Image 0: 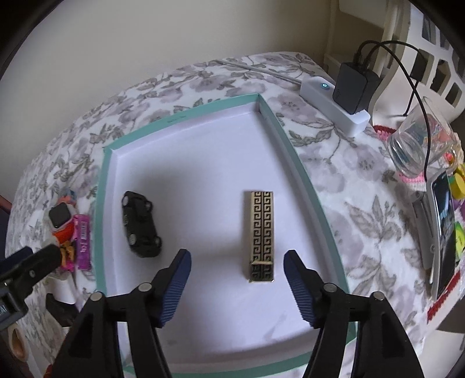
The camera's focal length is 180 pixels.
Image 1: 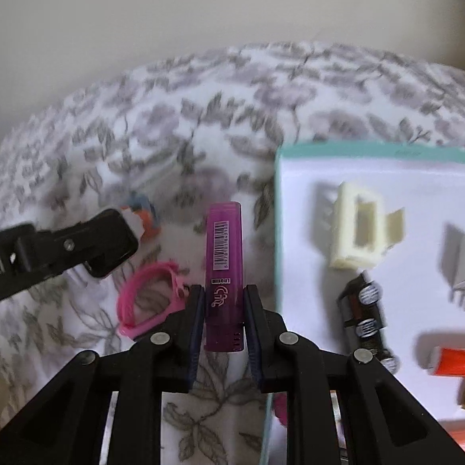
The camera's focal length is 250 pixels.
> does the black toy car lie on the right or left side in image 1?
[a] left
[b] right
[b]
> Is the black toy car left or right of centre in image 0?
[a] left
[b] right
[a]
